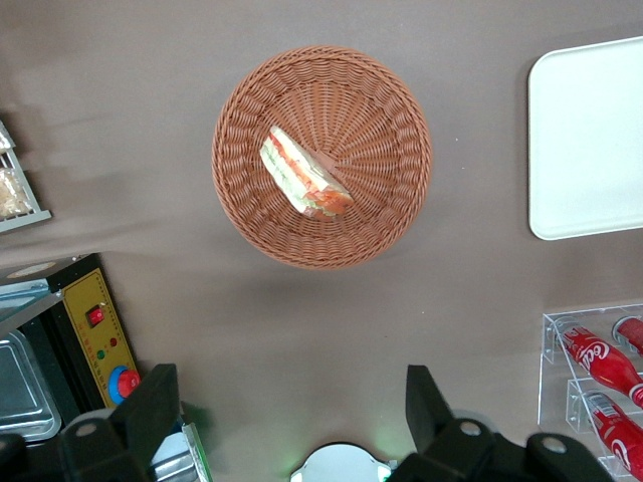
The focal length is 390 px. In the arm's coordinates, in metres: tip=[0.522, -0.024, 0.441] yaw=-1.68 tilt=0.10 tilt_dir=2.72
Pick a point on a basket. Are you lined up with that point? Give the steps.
Basket: at (391, 211)
Going straight down, the gripper lands at: (322, 206)
Error right in the image ≈ 0.099 m
Error up in the image ≈ -0.002 m
Image right, in the arm's axes = (cos(yaw), sin(yaw)) = (cos(-1.68), sin(-1.68)) = (-0.109, -0.994)
Image up, in the arm's axes = (-sin(yaw), cos(yaw)) = (0.994, -0.109)
Move = error right · image right + error up · image up = 0.099 · (-0.109, -0.994) + (-0.002) · (0.994, -0.109) = (-0.013, -0.098) m
Goal = tip + move = (0.522, -0.024) + (-0.013, -0.098) = (0.509, -0.122) m
Length of the move = √((-0.013)² + (-0.098)²) = 0.099 m
Lined up (within 0.02 m)? 0.099 ≥ 0.02, so no
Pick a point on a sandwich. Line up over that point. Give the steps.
Sandwich: at (303, 174)
Going straight down, the gripper lands at: (322, 206)
Error right in the image ≈ -0.019 m
Error up in the image ≈ 0.057 m
Image right, in the arm's axes = (cos(yaw), sin(yaw)) = (cos(-1.68), sin(-1.68)) = (-0.109, -0.994)
Image up, in the arm's axes = (-sin(yaw), cos(yaw)) = (0.994, -0.109)
Move = error right · image right + error up · image up = -0.019 · (-0.109, -0.994) + 0.057 · (0.994, -0.109) = (0.059, 0.013) m
Goal = tip + move = (0.522, -0.024) + (0.059, 0.013) = (0.581, -0.011) m
Length of the move = √(0.059² + 0.013²) = 0.060 m
Lined up before the move (within 0.02 m)? 0.060 ≥ 0.02, so no
